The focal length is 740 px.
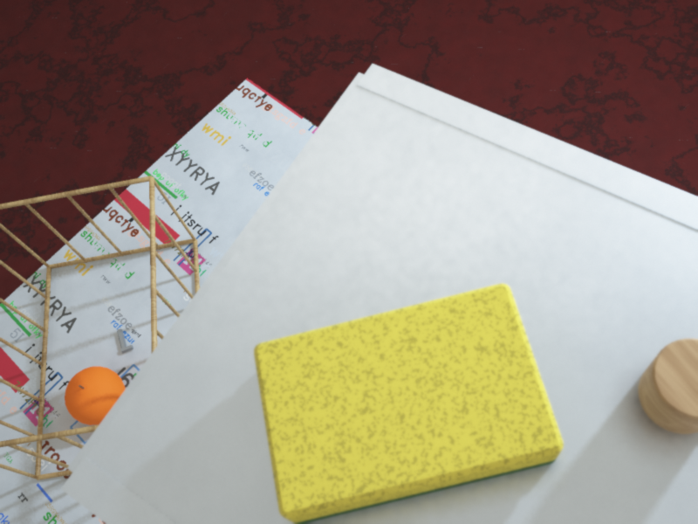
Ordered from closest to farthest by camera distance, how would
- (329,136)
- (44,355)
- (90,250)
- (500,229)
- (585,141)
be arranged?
(500,229) < (329,136) < (44,355) < (90,250) < (585,141)

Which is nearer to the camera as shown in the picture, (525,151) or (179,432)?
(179,432)

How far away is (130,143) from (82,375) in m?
1.18

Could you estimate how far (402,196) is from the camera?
0.34 meters

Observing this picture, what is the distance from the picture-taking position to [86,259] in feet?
3.44

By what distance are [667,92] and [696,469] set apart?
68.84 inches

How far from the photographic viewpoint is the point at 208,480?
0.29 m

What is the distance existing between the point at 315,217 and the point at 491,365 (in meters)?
0.11

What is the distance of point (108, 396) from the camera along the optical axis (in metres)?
0.90

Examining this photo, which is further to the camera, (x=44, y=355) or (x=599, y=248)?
(x=44, y=355)

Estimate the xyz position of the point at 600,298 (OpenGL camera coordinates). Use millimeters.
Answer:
(105, -15, -307)

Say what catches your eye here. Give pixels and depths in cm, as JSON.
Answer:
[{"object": "sponge", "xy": [403, 404], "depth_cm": 27.4}]

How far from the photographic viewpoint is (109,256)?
104.7 cm

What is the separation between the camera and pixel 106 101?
2040mm

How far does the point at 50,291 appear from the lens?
1039 millimetres

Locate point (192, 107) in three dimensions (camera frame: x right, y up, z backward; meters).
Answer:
(-0.424, 0.417, -1.991)

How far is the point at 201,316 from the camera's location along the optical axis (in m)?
0.33

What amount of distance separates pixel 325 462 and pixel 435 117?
0.573ft
